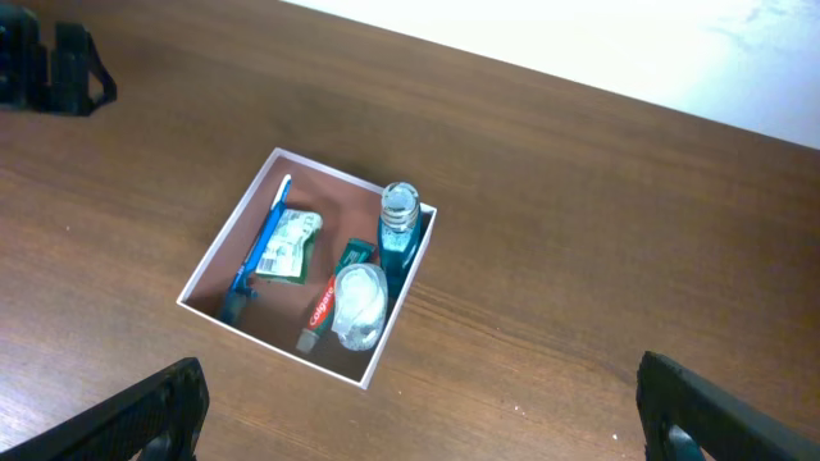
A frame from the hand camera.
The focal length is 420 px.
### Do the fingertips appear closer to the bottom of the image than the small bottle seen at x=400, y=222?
yes

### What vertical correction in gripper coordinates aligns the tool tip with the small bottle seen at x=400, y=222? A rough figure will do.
down by 3 inches

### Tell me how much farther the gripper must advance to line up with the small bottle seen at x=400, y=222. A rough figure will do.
10 inches

